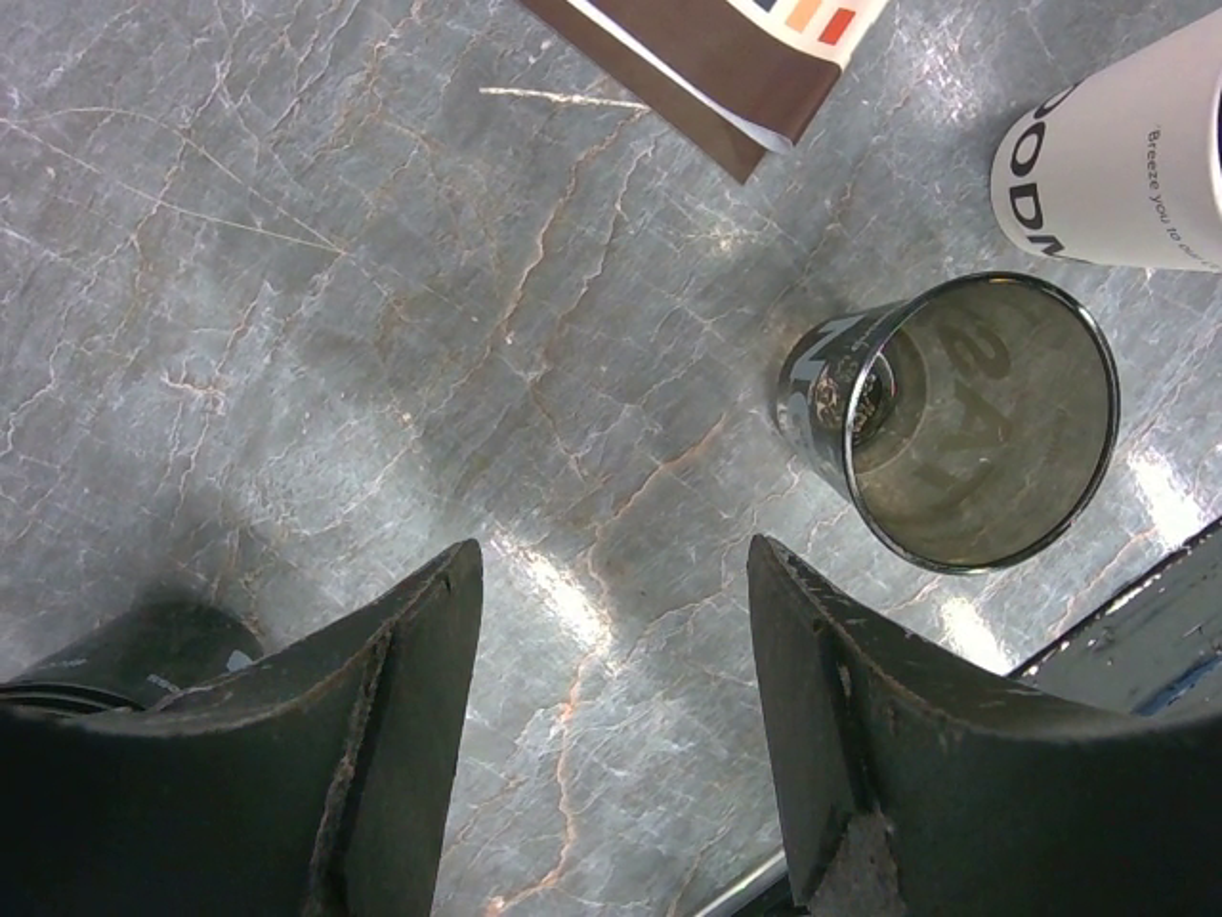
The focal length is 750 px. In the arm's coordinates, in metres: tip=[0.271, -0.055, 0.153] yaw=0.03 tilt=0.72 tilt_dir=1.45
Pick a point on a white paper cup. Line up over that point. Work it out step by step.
White paper cup: at (1110, 172)
Where the gripper would land: (569, 446)
Offset right in the picture ≈ 0.168 m
Offset up in the picture ≈ 0.093 m
Picture right, in the arm's axes = (cos(yaw), sin(yaw)) = (cos(0.03), sin(0.03)) = (1.000, 0.030)
Picture up, in the arm's axes = (-sin(yaw), cos(yaw)) = (-0.030, 1.000)
Move = offset right × picture right + offset up × picture up = 0.168 × (1.000, 0.030) + 0.093 × (-0.030, 1.000) = (0.165, 0.098) m
New position = tip + move = (0.271, -0.055) + (0.165, 0.098) = (0.436, 0.043) m
Length of the move = √(0.165² + 0.098²) = 0.192 m
Already lined up (within 0.02 m)? 0.192 ≥ 0.02, so no
